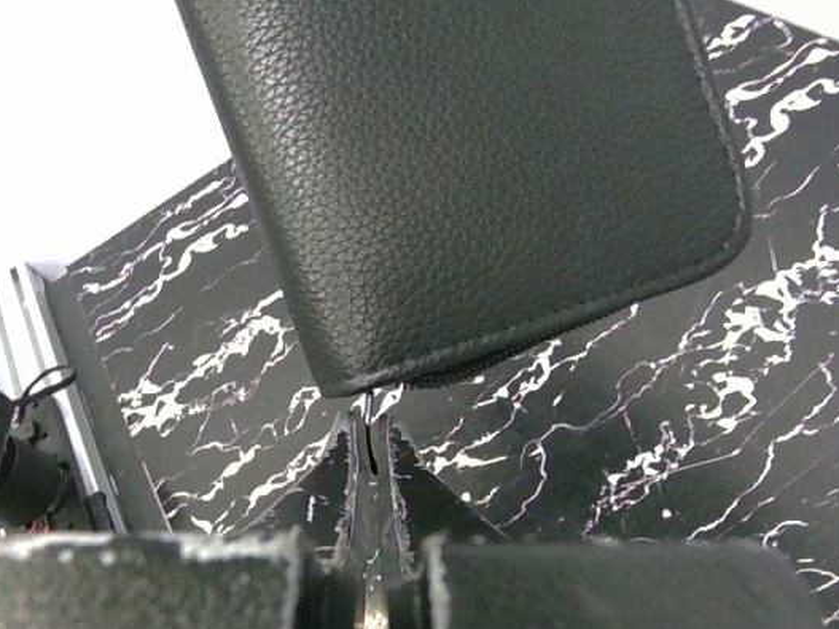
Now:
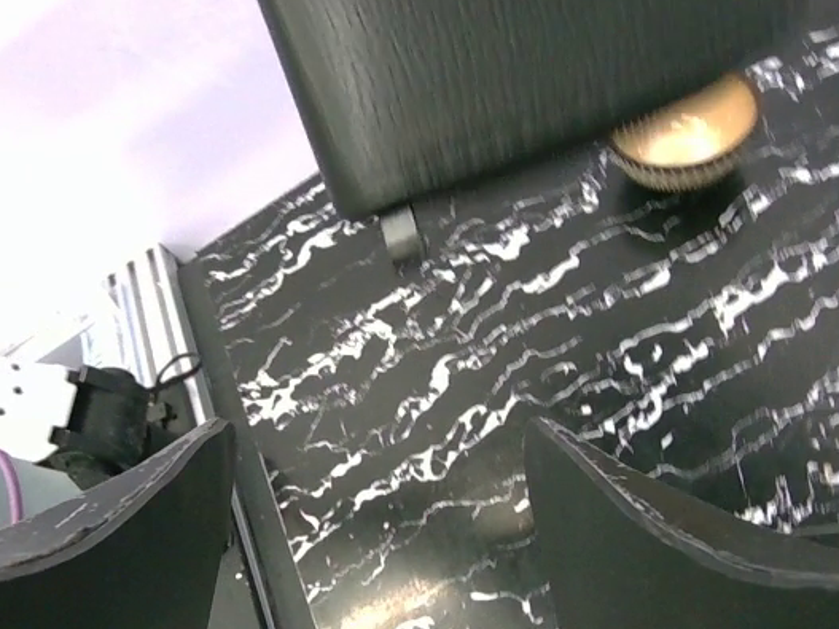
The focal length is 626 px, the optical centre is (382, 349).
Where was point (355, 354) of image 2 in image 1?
[243, 351]
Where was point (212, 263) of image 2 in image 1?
[84, 277]
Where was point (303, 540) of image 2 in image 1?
hidden
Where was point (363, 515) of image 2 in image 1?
[259, 511]
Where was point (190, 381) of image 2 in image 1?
[62, 397]
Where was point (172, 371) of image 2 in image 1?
[41, 385]
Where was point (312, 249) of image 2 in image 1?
[193, 254]
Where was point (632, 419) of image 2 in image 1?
[524, 383]
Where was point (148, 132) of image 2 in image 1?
[7, 137]
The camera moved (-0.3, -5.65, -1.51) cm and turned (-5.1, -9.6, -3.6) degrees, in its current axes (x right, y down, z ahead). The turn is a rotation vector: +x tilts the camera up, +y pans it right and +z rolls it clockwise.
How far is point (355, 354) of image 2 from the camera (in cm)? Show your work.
Same point in image 1: (243, 351)
Lens distortion: small
Without the rotation = (243, 351) rotated by (5.1, 9.6, 3.6) degrees = (352, 290)
Parallax in y = 290 − 354 = -64 px
Pixels from centre = 290 − 349 = -59 px
Depth = (focal length × move down − pixels from centre × move ahead) ÷ parallax = (626 × (-5.65) − (-59) × (-1.51)) ÷ (-64) = (-3536.9 − 89.09) ÷ (-64) = -3625.99 ÷ (-64) = 56.7 cm
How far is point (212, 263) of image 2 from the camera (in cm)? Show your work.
Same point in image 1: (84, 277)
Lens distortion: small
Without the rotation = (84, 277) rotated by (5.1, 9.6, 3.6) degrees = (207, 211)
Parallax in y = 211 − 263 = -52 px
Pixels from centre = 211 − 349 = -138 px
Depth = (focal length × move down − pixels from centre × move ahead) ÷ parallax = (626 × (-5.65) − (-138) × (-1.51)) ÷ (-52) = (-3536.9 − 208.38) ÷ (-52) = -3745.28 ÷ (-52) = 72.0 cm
